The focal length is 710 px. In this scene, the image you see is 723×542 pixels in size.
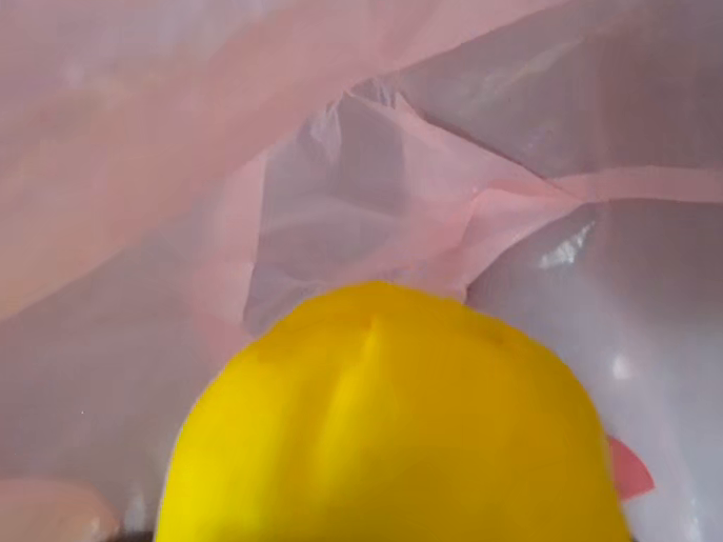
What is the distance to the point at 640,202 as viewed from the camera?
215 millimetres

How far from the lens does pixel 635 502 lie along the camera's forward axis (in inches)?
8.53

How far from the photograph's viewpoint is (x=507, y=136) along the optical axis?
0.818ft

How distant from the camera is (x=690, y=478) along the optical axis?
0.671 ft

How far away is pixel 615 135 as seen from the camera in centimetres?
22.1

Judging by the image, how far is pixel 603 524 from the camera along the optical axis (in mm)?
82

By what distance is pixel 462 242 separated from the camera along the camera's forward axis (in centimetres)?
26.2

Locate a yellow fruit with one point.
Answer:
[395, 523]

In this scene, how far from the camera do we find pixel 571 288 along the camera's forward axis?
0.762ft
